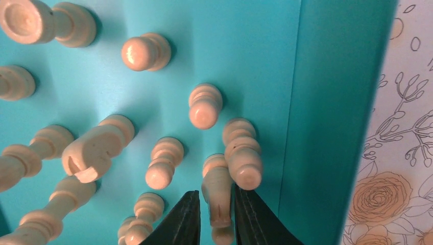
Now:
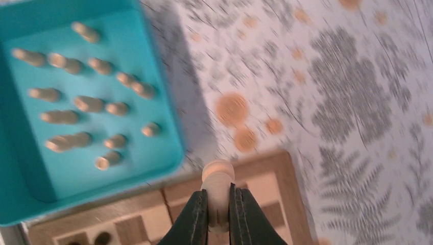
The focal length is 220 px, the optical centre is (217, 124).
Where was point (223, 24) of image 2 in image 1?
out of view
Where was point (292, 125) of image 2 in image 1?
out of view
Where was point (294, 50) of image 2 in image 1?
out of view
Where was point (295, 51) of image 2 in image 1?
out of view
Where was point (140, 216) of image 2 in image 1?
out of view
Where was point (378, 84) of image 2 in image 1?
out of view
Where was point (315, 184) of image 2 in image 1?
out of view
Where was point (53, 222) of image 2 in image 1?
out of view
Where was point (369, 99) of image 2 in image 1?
out of view
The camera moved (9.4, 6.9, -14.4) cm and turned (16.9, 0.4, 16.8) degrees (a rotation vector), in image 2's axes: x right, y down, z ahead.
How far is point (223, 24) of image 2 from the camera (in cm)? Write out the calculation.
Match in image 1: out of view, so can't triangulate
Estimated depth ≈ 25.6 cm
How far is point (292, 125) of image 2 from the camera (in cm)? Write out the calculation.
Match in image 1: out of view, so can't triangulate
Estimated depth ≈ 26.7 cm
